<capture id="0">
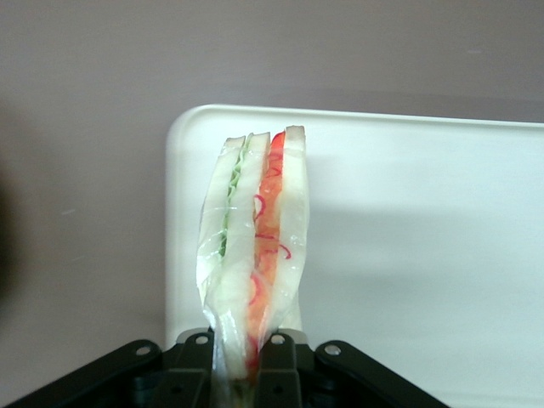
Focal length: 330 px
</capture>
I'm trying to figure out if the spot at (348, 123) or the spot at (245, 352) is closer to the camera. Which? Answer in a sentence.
Depth-wise, of the spot at (348, 123) and the spot at (245, 352), the nearer is the spot at (245, 352).
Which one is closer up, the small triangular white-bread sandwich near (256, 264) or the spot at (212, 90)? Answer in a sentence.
Of the small triangular white-bread sandwich near (256, 264) and the spot at (212, 90), the one in front from the camera's view is the small triangular white-bread sandwich near (256, 264).
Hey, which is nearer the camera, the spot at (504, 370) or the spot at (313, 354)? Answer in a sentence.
Comparing how far the spot at (504, 370) and the spot at (313, 354) are from the camera, the nearer is the spot at (313, 354).
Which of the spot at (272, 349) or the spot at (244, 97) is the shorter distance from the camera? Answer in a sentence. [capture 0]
In the comparison between the spot at (272, 349) and the spot at (244, 97), the closer to the camera is the spot at (272, 349).
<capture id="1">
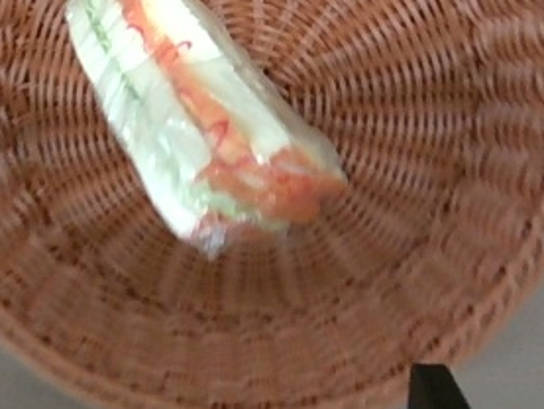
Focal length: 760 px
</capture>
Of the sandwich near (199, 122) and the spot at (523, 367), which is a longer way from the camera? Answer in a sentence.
Between the sandwich near (199, 122) and the spot at (523, 367), the greater distance from the camera belongs to the spot at (523, 367).
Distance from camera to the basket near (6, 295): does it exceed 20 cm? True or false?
true
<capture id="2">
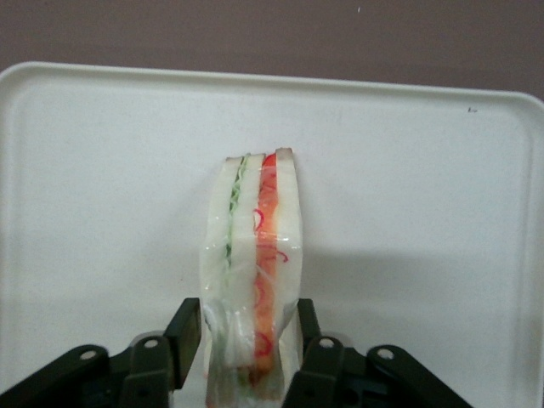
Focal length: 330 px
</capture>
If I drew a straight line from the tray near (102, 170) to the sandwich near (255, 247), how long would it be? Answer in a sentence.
A string stretched from the tray near (102, 170) to the sandwich near (255, 247) would measure 13.5 cm.
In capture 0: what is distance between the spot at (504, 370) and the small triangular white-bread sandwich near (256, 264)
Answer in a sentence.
The small triangular white-bread sandwich near (256, 264) lies at a distance from the spot at (504, 370) of about 30.2 cm.
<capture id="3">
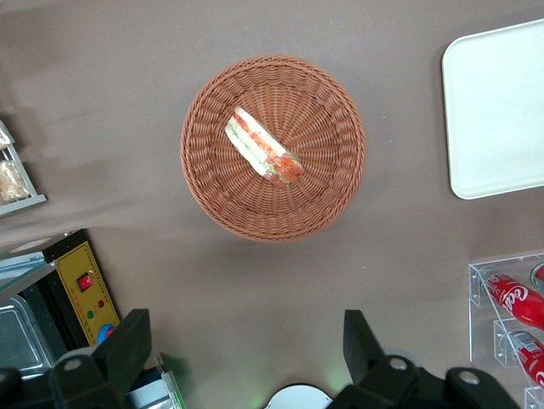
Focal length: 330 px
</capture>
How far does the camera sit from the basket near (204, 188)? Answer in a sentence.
From the lens, the basket near (204, 188) is about 55.1 cm away.
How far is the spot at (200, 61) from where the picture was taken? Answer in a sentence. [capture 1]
The estimated depth of the spot at (200, 61) from the camera is 26.4 cm.
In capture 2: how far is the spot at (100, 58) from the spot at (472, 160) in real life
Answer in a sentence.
Taking depth into account, the spot at (472, 160) and the spot at (100, 58) are 26.4 cm apart.
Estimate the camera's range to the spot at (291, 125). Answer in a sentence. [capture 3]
The camera sees the spot at (291, 125) at a depth of 54.6 cm.
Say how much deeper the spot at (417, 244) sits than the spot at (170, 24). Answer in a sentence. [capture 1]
The front-to-back separation from the spot at (170, 24) back to the spot at (417, 244) is 9.6 cm.
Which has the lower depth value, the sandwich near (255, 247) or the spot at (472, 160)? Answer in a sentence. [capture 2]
The sandwich near (255, 247) and the spot at (472, 160) differ in depth, and the closer of them is the sandwich near (255, 247).
